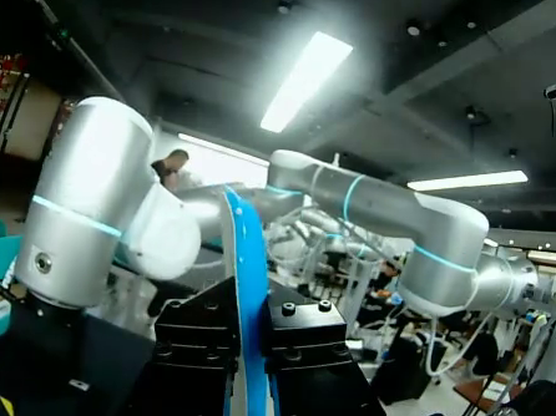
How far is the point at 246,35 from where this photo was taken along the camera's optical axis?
224.7 cm

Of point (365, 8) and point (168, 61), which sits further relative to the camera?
point (168, 61)

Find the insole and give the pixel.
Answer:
(244, 293)

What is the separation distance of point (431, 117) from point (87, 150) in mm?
3265

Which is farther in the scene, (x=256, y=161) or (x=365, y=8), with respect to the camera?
(x=256, y=161)

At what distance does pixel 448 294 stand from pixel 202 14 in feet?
9.37

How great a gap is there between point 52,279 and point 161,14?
3.02 metres

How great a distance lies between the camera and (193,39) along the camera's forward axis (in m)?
2.46

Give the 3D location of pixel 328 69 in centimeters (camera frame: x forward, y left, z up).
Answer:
(172.1, -39.4, 100.5)

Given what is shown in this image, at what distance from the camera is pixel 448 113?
8.258 ft

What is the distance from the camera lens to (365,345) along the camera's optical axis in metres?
2.02

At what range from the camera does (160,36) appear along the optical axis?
247.8cm

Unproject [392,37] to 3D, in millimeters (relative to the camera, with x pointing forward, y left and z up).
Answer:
(1769, -1033, 1419)

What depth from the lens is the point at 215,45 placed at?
8.305 feet

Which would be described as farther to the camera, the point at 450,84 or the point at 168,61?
the point at 168,61

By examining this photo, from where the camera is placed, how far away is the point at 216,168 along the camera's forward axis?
4.69 metres

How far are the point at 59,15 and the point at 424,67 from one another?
3.81m

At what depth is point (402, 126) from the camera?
9.874 feet
